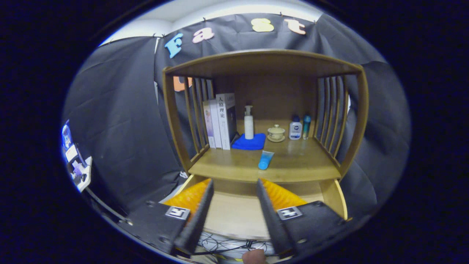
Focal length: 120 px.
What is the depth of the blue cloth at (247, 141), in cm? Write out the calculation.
True size ≈ 13.5 cm
Opposite edges: (235, 141), (264, 141)
Size in the image = 264 - 235 = 29 px
Distance from the camera = focal length × true size / size in the image = 120 × 13.5 / 29 = 55.9 cm
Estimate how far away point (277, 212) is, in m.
0.062
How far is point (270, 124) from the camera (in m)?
0.589
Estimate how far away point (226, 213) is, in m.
0.303
